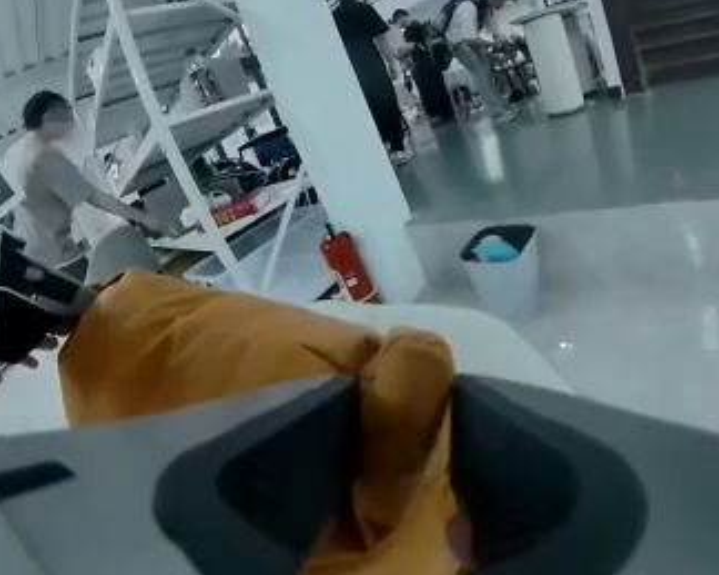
- measured depth of the point at (x=593, y=178): 97.8 cm
- the point at (x=442, y=225) range from camera: 123.3 cm
- line length the point at (x=449, y=240) to the point at (x=442, y=225): 6.9 cm
- measured depth of the point at (x=291, y=29): 96.7 cm
